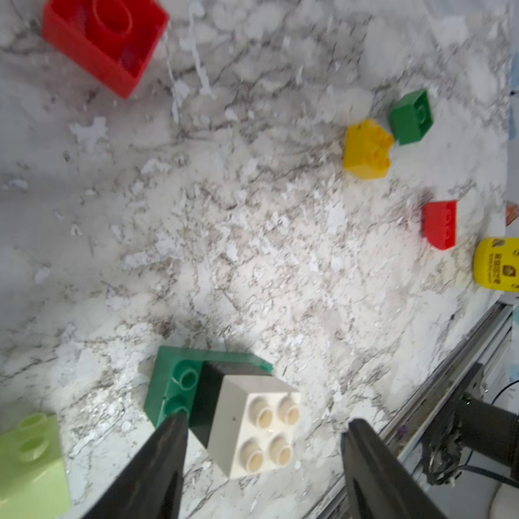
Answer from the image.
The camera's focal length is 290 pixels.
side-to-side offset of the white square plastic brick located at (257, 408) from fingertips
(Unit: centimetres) 0.2 centimeters to the left
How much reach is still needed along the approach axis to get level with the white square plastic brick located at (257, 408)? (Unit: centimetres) about 1.9 centimeters
